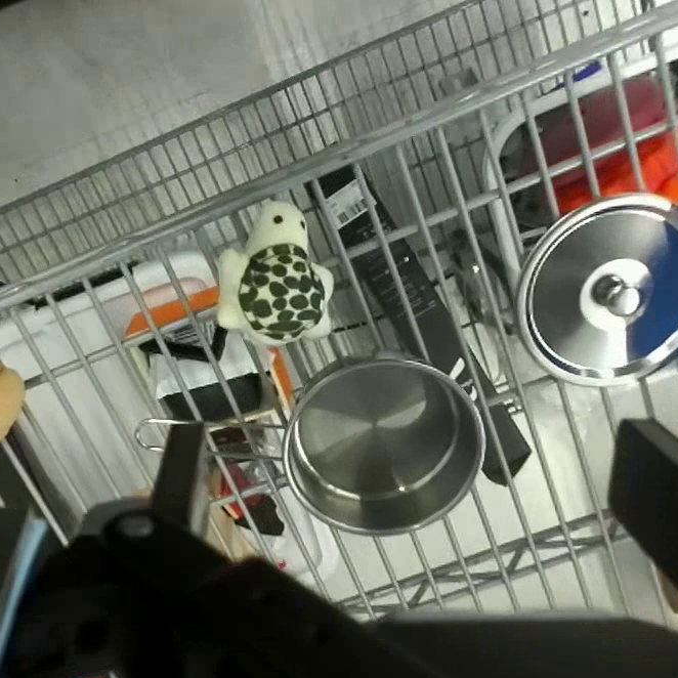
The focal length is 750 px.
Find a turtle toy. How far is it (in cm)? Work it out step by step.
Pixel: (276, 288)
Edge pixels: (273, 345), (278, 202)
Apparent size = √((278 - 273)² + (345 - 202)²) = 143 px
True size ≈ 6.6 cm
Distance from the camera = focal length × true size / apparent size = 750 × 6.6 / 143 = 34.6 cm
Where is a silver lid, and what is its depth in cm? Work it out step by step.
Pixel: (612, 305)
Edge pixels: (616, 197), (616, 383)
Apparent size = 383 - 197 = 186 px
True size ≈ 9.9 cm
Distance from the camera = focal length × true size / apparent size = 750 × 9.9 / 186 = 39.9 cm
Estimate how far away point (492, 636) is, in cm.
9.5
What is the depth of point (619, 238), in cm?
37.4
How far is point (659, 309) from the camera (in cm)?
38.8
